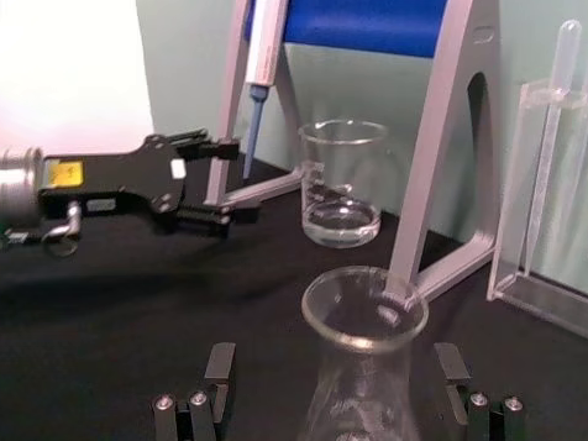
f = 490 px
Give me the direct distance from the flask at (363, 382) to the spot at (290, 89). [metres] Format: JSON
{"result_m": 0.490}
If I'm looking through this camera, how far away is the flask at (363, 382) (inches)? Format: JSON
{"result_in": 6.8}
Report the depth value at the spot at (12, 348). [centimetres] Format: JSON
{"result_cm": 38.3}
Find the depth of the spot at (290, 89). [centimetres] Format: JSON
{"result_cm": 60.8}
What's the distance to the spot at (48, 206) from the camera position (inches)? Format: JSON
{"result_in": 13.3}
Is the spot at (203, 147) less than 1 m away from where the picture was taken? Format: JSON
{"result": true}
